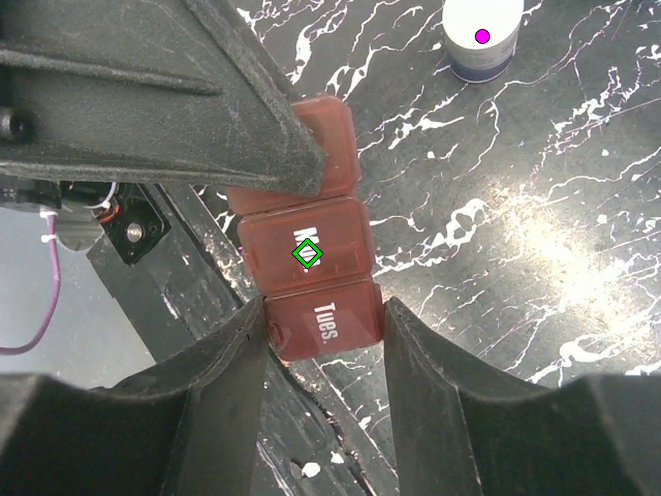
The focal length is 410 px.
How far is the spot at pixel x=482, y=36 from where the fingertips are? 8.7 inches.
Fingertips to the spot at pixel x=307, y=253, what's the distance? 1.2 inches.
